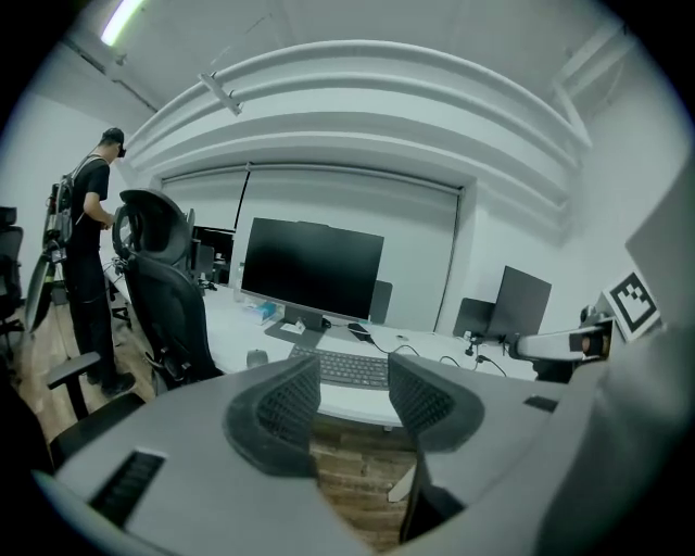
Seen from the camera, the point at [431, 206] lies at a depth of 107 centimeters.
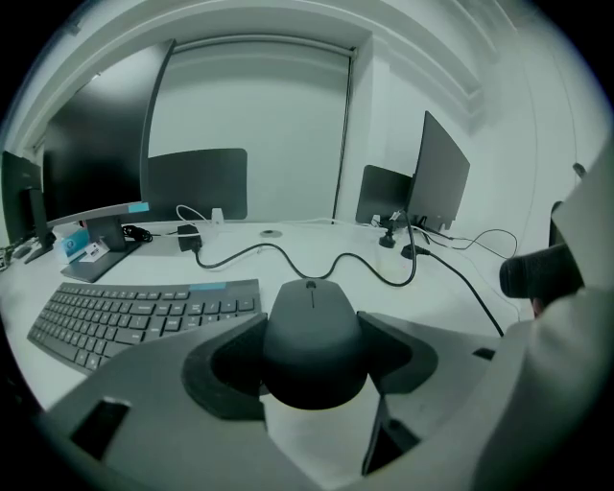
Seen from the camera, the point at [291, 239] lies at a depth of 40 centimeters.
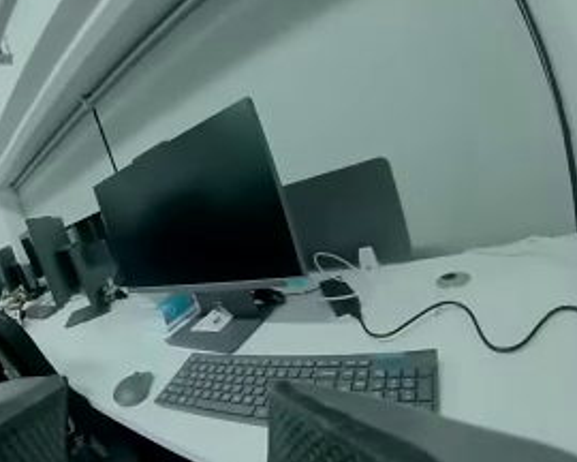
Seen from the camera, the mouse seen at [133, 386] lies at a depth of 51 centimeters.
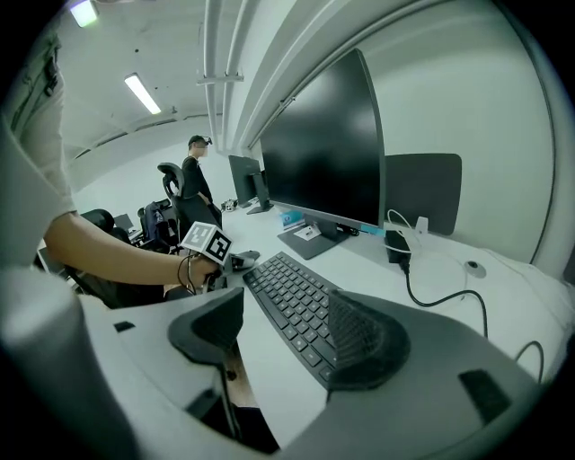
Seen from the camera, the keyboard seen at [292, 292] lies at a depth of 25 centimeters.
